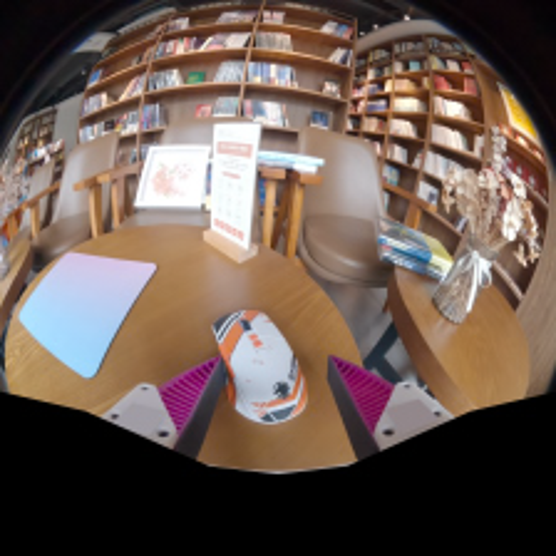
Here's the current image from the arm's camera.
At what distance from the camera does the spot at <202, 385> appear? (in cm) Digits only.

11.2

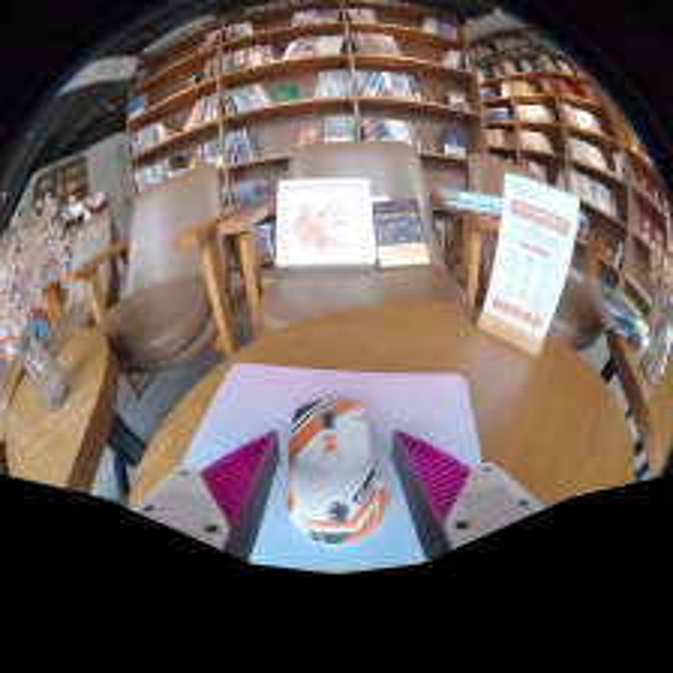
At what distance from the camera does the spot at <298, 383> appear? (in cm) Digits only.

27.0

